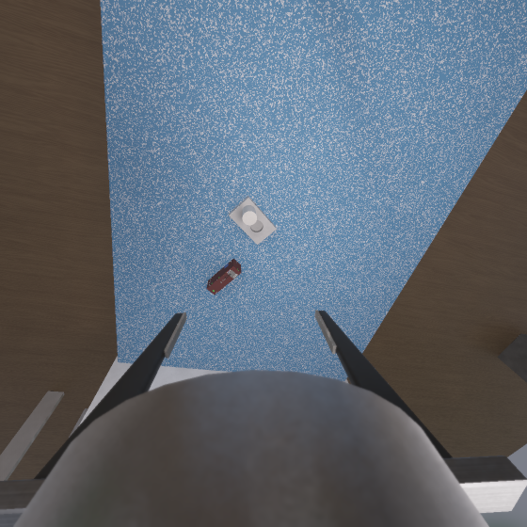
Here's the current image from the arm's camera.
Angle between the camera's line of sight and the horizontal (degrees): 61
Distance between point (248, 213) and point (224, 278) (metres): 0.17
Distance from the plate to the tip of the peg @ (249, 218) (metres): 0.04
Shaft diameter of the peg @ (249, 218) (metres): 0.03
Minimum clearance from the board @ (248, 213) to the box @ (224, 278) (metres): 0.07
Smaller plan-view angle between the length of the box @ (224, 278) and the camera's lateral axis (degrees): 41
